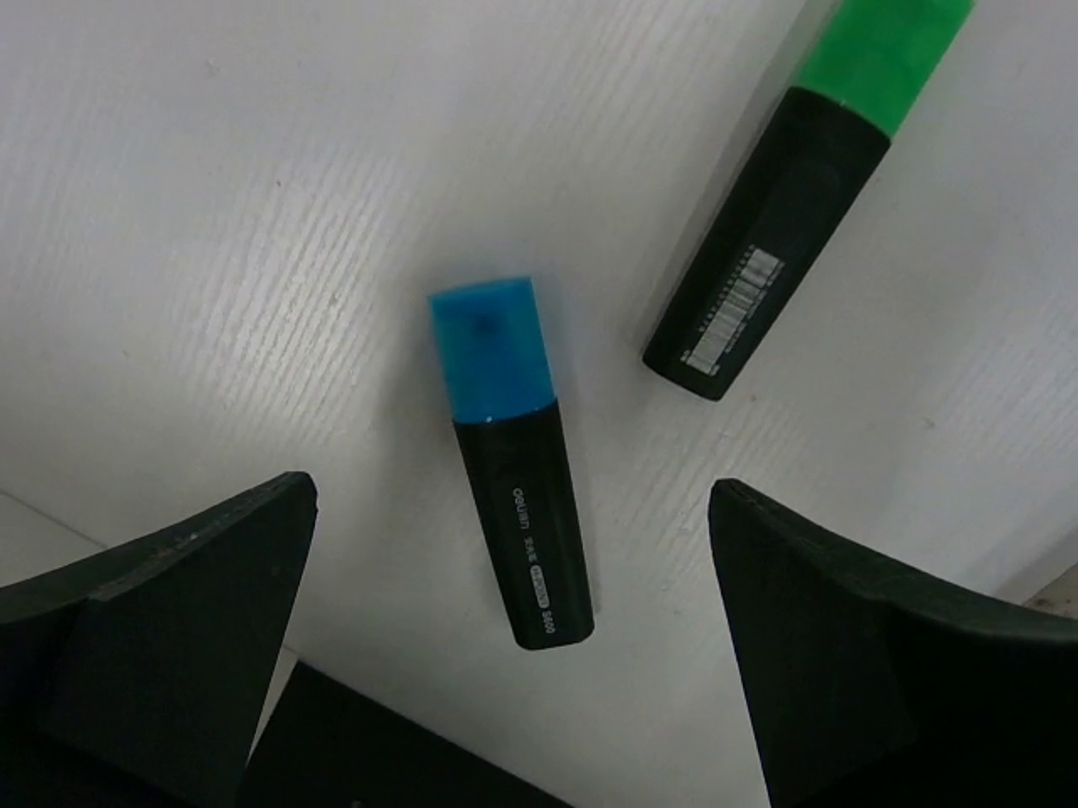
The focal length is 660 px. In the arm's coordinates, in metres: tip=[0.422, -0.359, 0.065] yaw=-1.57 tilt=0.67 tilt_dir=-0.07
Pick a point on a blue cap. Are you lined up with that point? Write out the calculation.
Blue cap: at (489, 332)
Going straight down, the gripper lands at: (506, 466)
Error right in the picture ≈ -0.004 m
Error up in the picture ≈ 0.034 m
Picture right, in the arm's axes = (cos(yaw), sin(yaw)) = (cos(-1.57), sin(-1.57)) = (0.001, -1.000)
Picture up, in the arm's axes = (-sin(yaw), cos(yaw)) = (1.000, 0.001)
Move = error right × picture right + error up × picture up = -0.004 × (0.001, -1.000) + 0.034 × (1.000, 0.001) = (0.034, 0.004) m
New position = tip + move = (0.422, -0.359) + (0.034, 0.004) = (0.456, -0.355) m
Length of the move = √(0.034² + 0.004²) = 0.034 m
Lined up (within 0.02 m)? 0.034 ≥ 0.02, so no
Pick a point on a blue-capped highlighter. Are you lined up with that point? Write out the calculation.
Blue-capped highlighter: at (507, 416)
Going straight down, the gripper lands at: (506, 466)
Error right in the picture ≈ 0.000 m
Error up in the picture ≈ 0.013 m
Picture right, in the arm's axes = (cos(yaw), sin(yaw)) = (cos(-1.57), sin(-1.57)) = (0.001, -1.000)
Picture up, in the arm's axes = (-sin(yaw), cos(yaw)) = (1.000, 0.001)
Move = error right × picture right + error up × picture up = 0.000 × (0.001, -1.000) + 0.013 × (1.000, 0.001) = (0.013, 0.000) m
New position = tip + move = (0.422, -0.359) + (0.013, 0.000) = (0.435, -0.359) m
Length of the move = √(0.013² + 0.000²) = 0.013 m
Lined up (within 0.02 m)? 0.013 < 0.02, so yes
